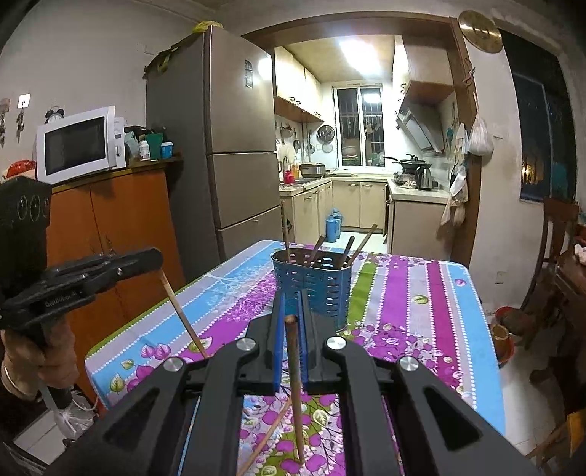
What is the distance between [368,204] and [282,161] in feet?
4.237

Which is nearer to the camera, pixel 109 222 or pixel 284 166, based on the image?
pixel 109 222

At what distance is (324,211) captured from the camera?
2850 mm

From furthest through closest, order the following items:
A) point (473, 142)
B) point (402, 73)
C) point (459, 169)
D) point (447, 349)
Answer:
point (402, 73) → point (459, 169) → point (473, 142) → point (447, 349)

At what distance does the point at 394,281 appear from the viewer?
58.0 centimetres

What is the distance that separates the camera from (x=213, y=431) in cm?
4.0

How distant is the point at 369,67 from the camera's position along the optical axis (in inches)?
94.01

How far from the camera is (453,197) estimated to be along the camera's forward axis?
50.23 inches

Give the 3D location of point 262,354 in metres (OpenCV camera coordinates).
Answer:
(-0.011, 0.042, 0.077)

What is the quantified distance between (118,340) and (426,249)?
192.3cm

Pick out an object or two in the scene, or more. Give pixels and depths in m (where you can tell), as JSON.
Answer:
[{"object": "blue perforated utensil holder", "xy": [315, 284], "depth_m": 0.404}, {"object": "brown chopstick", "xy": [296, 387]}, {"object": "microwave", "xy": [80, 143]}, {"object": "tall fridge", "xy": [233, 143], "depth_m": 1.051}]

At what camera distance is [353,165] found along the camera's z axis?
11.488ft

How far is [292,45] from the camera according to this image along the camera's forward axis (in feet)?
6.016

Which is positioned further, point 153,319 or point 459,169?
point 459,169

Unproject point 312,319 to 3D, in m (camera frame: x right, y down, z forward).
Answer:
(0.009, 0.036, 0.098)

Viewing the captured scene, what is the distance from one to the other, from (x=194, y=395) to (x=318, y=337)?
52 millimetres

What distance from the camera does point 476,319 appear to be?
1.248 feet

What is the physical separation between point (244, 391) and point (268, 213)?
136.2 centimetres
